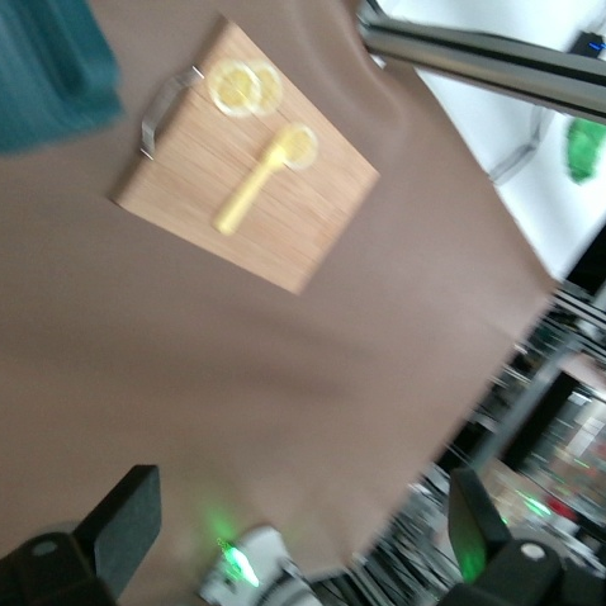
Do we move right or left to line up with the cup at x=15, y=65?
Left

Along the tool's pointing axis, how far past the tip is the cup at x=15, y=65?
About 0.077 m

